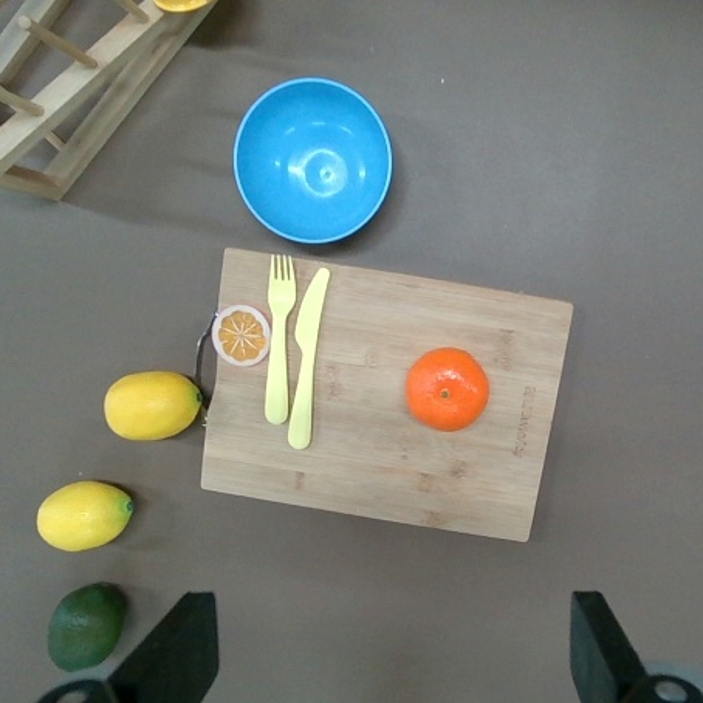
1. How far away from the viewer does the orange near (448,387) sit?
approximately 51.0 centimeters
2. In the camera on the hand, the orange near (448,387) is how much up or down from the gripper center line?
up 2.4 centimeters
3. depth of the cutting board near (375,463)
approximately 58.3 centimeters
4. Relative to my gripper, is the orange near (448,387) on the left or the right?
right
